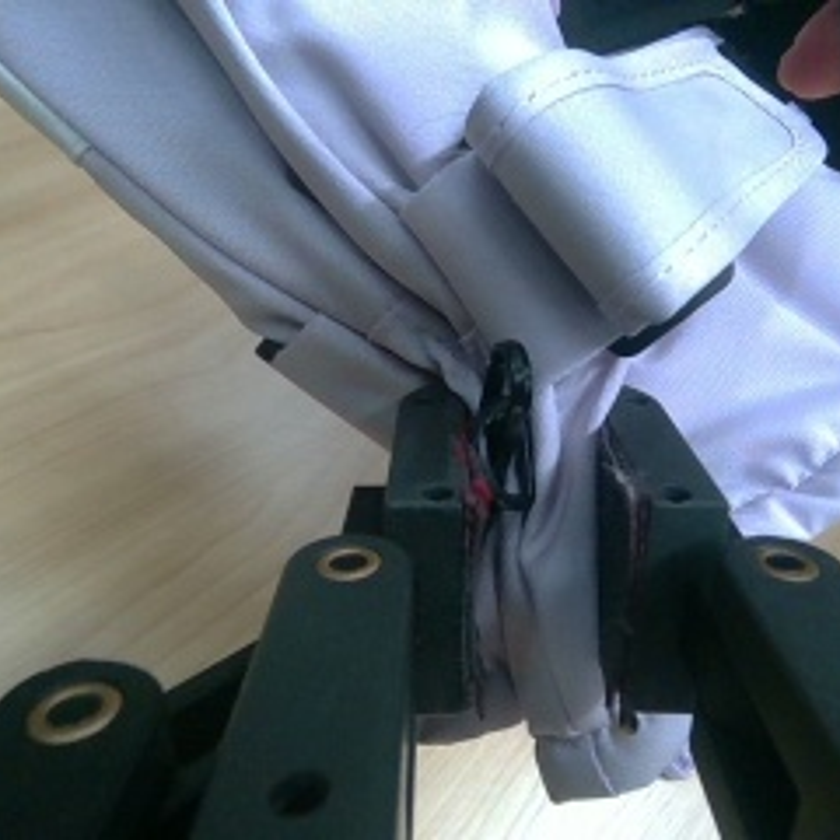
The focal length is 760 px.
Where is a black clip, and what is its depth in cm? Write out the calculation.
Pixel: (505, 407)
Edges: (505, 344), (505, 509)
Apparent span = 509 - 344 = 165 px
Real span ~ 2.0 cm
Distance from the camera = focal length * real span / apparent span = 760 * 2.0 / 165 = 9.2 cm
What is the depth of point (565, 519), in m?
0.09
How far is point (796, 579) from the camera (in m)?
0.07
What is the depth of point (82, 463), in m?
0.23
